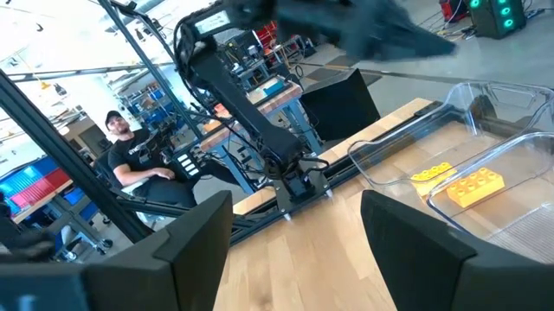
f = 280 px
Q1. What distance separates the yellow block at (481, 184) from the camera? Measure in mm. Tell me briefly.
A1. About 386 millimetres from the camera.

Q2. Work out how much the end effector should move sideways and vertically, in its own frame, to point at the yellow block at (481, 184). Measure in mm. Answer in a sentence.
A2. Move 278 millimetres right and 120 millimetres down.

